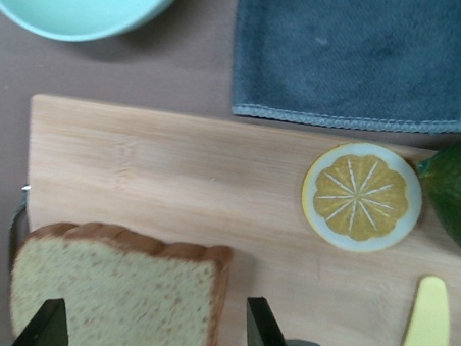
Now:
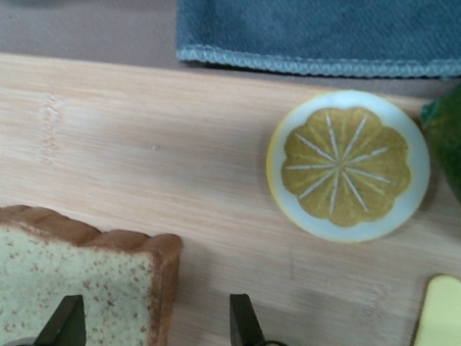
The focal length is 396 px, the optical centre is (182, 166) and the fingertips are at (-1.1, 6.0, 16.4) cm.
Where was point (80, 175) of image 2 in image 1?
[148, 199]
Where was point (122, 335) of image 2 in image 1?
[188, 324]
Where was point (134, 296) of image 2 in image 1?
[198, 294]
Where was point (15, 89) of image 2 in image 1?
[94, 129]
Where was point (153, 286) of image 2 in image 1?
[214, 286]
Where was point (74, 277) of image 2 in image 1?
[149, 280]
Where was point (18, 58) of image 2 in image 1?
[98, 105]
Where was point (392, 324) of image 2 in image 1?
[393, 311]
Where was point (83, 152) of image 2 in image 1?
[151, 181]
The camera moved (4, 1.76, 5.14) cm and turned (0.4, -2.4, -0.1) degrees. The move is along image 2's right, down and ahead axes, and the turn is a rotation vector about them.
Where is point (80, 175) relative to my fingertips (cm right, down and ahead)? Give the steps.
Same point in image 1: (148, 199)
Lens distortion: small
Corrected for the turn = (148, 199) rotated by (-0.4, 2.4, 0.1) degrees = (165, 202)
Disparity in x = 165 − 80 = 85 px
Pixels from centre = 165 − 182 = -17 px
Depth = (focal length × move right − pixels from centre × move ahead) / disparity = (396 × 4 − (-17) × 5.14) / 85 = (1584 − (-87.38)) / 85 = 1671.38 / 85 = 19.7 cm
Right of the camera = (x − centre x) × depth / focal length = (80 − 182) × 19.7 / 396 = -5.1 cm
Down from the camera = (y − centre y) × depth / focal length = (175 − 166) × 19.7 / 396 = 0.4 cm
Offset = (right, down, depth) − fingertips = (-5.1, 0.4, 19.7) − (-1.1, 6.0, 16.4) = (-4.0, -5.6, 3.3) cm
If I closed now, would that point be between the fingertips? no
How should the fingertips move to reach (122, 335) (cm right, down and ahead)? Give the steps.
Same point in image 1: (188, 324)
Lens distortion: small
Corrected for the turn = (188, 324) rotated by (-0.4, 2.4, 0.1) degrees = (204, 327)
Disparity in x = 204 − 122 = 82 px
Pixels from centre = 204 − 182 = 22 px
Depth = (focal length × move right − pixels from centre × move ahead) / disparity = (396 × 4 − 22 × 5.14) / 82 = (1584 − 113.08) / 82 = 1470.92 / 82 = 17.9 cm
Right of the camera = (x − centre x) × depth / focal length = (122 − 182) × 17.9 / 396 = -2.7 cm
Down from the camera = (y − centre y) × depth / focal length = (335 − 166) × 17.9 / 396 = 7.6 cm
Offset = (right, down, depth) − fingertips = (-2.7, 7.6, 17.9) − (-1.1, 6.0, 16.4) = (-1.6, 1.6, 1.5) cm
If I closed now, would that point be between the fingertips? no
